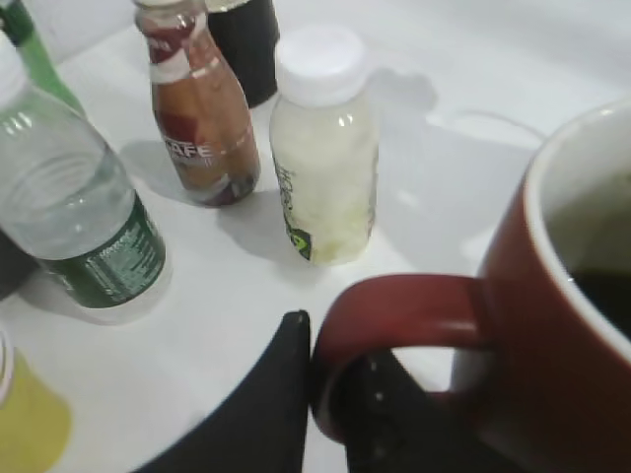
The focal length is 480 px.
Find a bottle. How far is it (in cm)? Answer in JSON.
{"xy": [325, 135], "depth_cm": 21.6}
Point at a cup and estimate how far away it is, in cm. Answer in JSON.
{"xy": [548, 399], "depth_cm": 7.8}
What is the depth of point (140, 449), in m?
0.240
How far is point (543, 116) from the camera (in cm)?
36.9
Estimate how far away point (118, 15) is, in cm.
50.4
